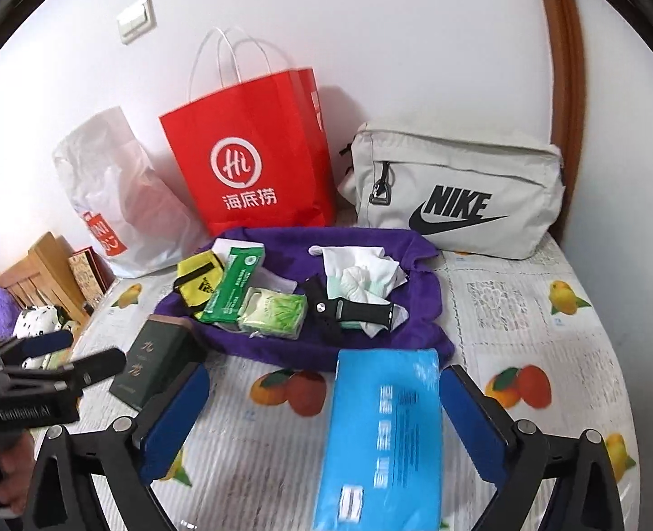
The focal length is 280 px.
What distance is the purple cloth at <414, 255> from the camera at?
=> I'd say 0.342 meters.
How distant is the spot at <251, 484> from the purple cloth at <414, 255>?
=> It's about 0.319 meters.
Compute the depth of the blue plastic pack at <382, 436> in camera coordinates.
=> The camera is 0.168 meters from the blue plastic pack at <382, 436>.
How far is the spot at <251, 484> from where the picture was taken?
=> I'd say 0.193 meters.
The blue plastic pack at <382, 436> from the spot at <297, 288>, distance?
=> Best guess: 0.242 meters.
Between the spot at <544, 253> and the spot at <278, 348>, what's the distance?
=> approx 0.430 meters
